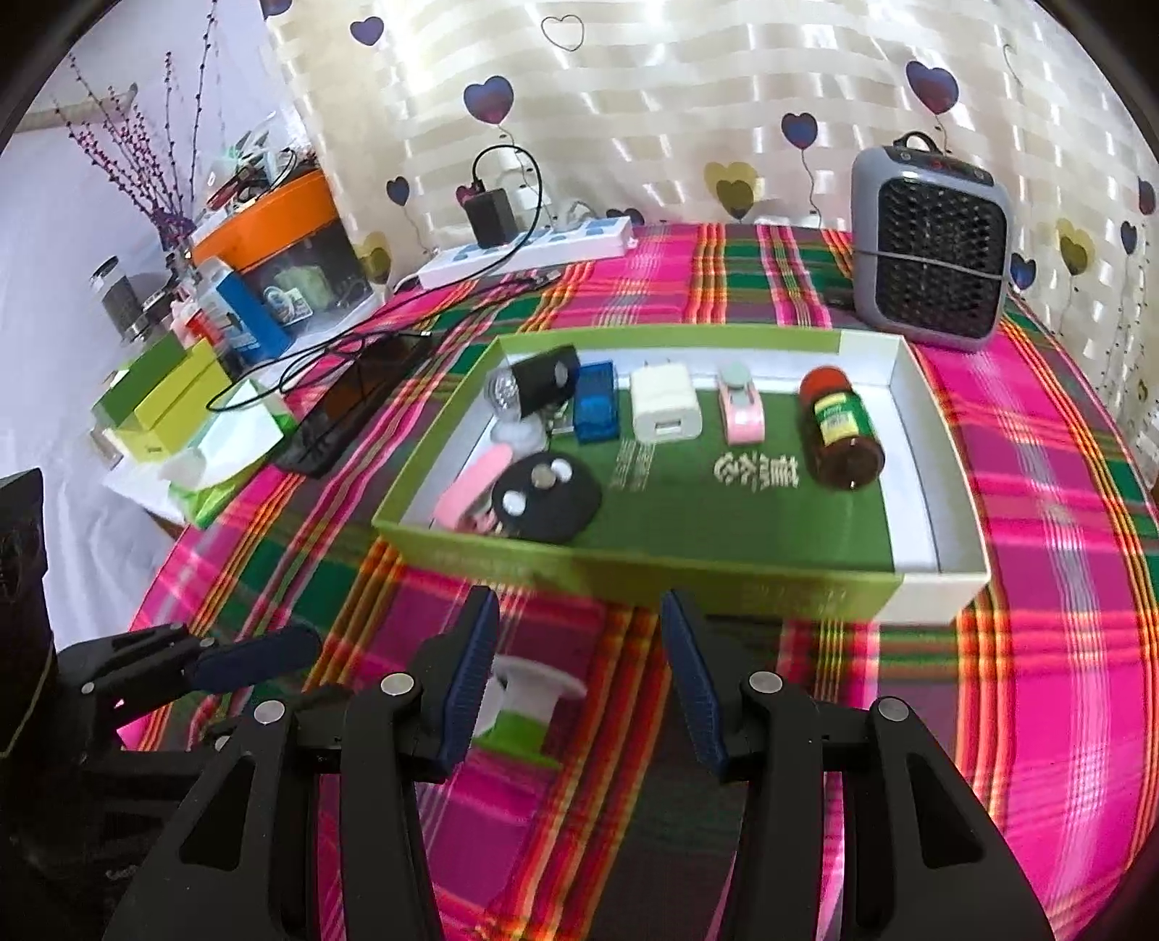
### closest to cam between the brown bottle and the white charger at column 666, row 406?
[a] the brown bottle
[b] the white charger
a

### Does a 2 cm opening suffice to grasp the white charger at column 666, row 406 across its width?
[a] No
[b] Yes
a

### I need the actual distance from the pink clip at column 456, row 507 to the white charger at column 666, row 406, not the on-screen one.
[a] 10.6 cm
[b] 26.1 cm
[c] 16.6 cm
a

